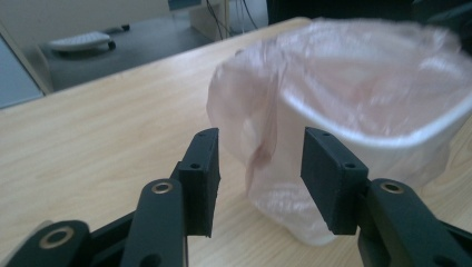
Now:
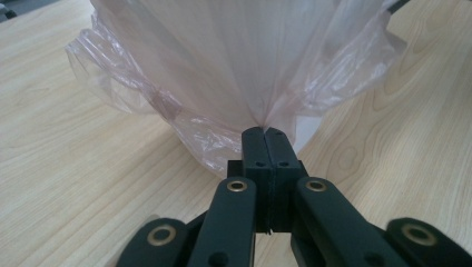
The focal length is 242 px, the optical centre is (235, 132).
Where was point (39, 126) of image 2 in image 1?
[153, 155]
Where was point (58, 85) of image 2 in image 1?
[167, 125]
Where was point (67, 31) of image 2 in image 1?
[175, 83]
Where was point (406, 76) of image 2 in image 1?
[458, 170]
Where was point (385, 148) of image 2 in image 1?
hidden
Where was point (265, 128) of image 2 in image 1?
hidden
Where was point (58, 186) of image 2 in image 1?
hidden
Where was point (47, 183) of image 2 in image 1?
hidden
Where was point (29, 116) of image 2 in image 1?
[147, 146]
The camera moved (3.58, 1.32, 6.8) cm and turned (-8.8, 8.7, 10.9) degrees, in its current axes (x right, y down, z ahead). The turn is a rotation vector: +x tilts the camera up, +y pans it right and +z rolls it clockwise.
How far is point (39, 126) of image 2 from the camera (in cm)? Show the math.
In image 1: (153, 155)
Lens distortion: small
With the camera's turn undone = (153, 155) rotated by (8.8, -8.7, -10.9) degrees = (113, 138)
Disparity in x = 113 - 39 = 74 px
Pixels from centre = 113 - 235 = -122 px
Depth = (focal length · move right - pixels from centre · move ahead) / disparity = (242 · 3.58 - (-122) · 6.8) / 74 = (866.36 - (-829.6)) / 74 = 1695.96 / 74 = 22.9 cm
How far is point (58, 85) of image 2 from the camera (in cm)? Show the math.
In image 1: (167, 125)
Lens distortion: small
With the camera's turn undone = (167, 125) rotated by (8.8, -8.7, -10.9) degrees = (120, 104)
Disparity in x = 120 - 58 = 62 px
Pixels from centre = 120 - 235 = -115 px
Depth = (focal length · move right - pixels from centre · move ahead) / disparity = (242 · 3.58 - (-115) · 6.8) / 62 = (866.36 - (-782)) / 62 = 1648.36 / 62 = 26.6 cm
